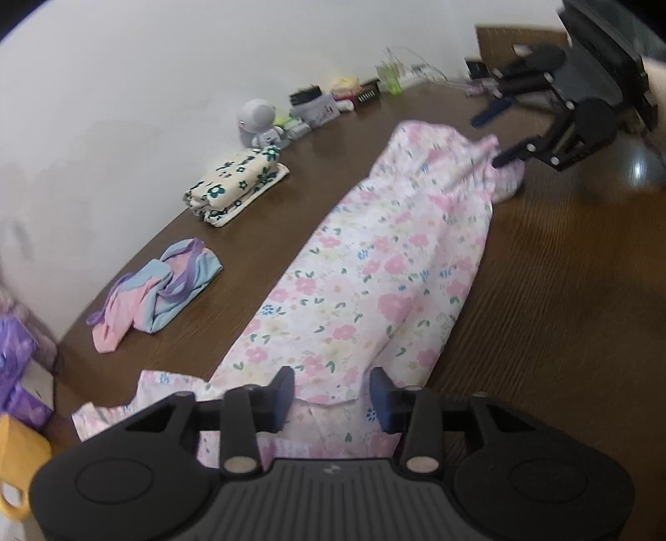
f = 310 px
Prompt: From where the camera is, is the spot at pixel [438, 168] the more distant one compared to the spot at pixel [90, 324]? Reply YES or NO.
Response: NO

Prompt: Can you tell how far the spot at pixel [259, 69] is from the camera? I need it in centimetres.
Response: 57.5

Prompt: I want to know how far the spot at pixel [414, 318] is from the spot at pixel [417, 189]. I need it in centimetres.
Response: 15.1

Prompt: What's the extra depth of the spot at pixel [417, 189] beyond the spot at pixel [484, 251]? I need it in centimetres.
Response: 5.3

